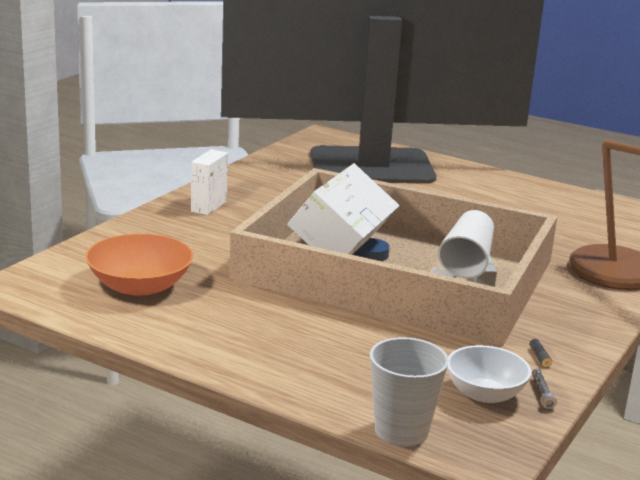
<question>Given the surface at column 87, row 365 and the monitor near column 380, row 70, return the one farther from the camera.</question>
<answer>surface at column 87, row 365</answer>
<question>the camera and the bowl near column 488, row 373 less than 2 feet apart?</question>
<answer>No.</answer>
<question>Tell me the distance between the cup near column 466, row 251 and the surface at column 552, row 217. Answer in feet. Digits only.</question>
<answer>0.6</answer>
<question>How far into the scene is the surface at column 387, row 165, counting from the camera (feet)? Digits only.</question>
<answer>6.6</answer>
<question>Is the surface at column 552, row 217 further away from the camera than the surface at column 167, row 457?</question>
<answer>No.</answer>
